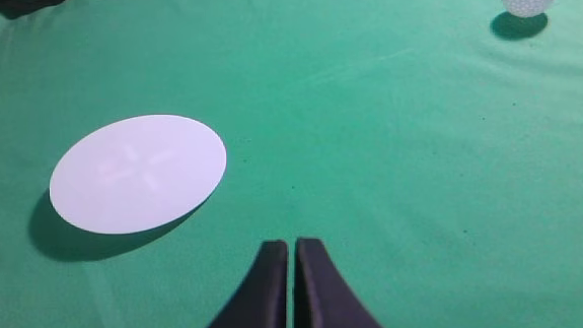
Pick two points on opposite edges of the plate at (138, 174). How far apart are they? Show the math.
Actual size ≈ 11.7 cm
Edge pixels: (52, 202), (224, 145)
Size in the image = √((224 − 52)² + (202 − 145)²) = 181 px
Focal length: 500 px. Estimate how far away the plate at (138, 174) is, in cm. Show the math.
Depth = focal length × actual size ÷ size in the image = 500 × 11.7 ÷ 181 = 32.3 cm
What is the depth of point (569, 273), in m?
0.233
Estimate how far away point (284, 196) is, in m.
0.308
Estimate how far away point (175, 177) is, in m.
0.335
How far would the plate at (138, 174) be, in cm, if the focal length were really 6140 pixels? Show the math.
Depth = focal length × actual size ÷ size in the image = 6140 × 11.7 ÷ 181 = 396.9 cm
